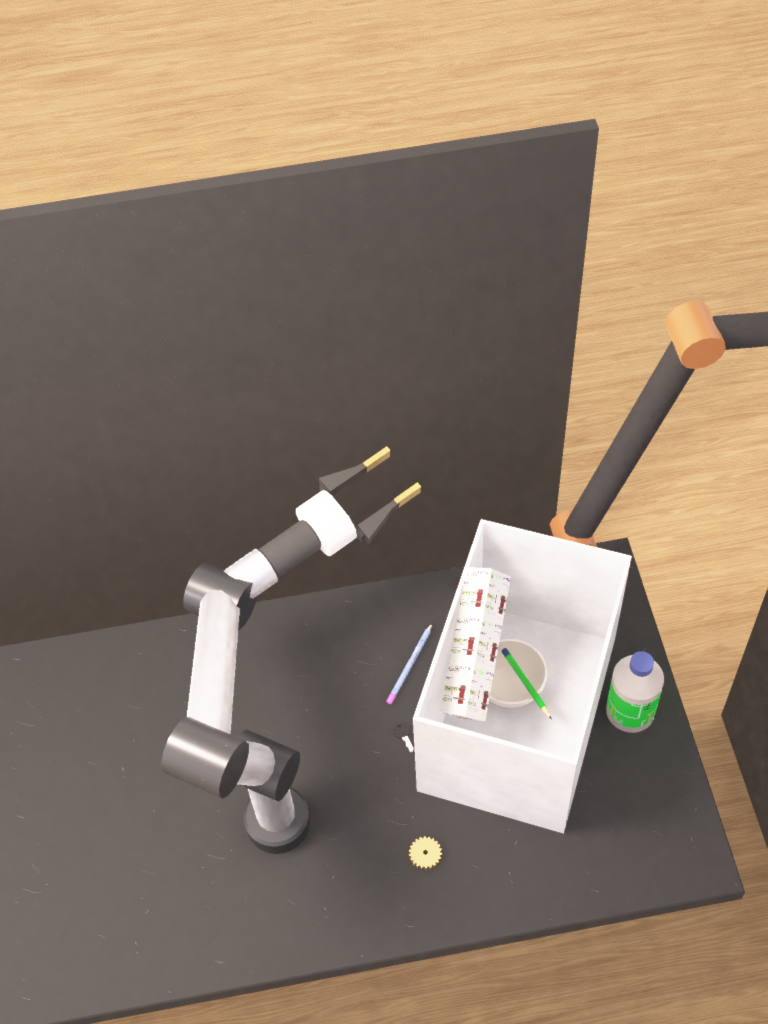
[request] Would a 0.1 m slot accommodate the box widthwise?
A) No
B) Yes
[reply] B
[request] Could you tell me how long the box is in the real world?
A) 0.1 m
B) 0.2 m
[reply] B
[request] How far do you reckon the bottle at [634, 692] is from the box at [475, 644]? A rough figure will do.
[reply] 0.2 m
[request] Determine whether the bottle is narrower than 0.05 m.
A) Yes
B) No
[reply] B
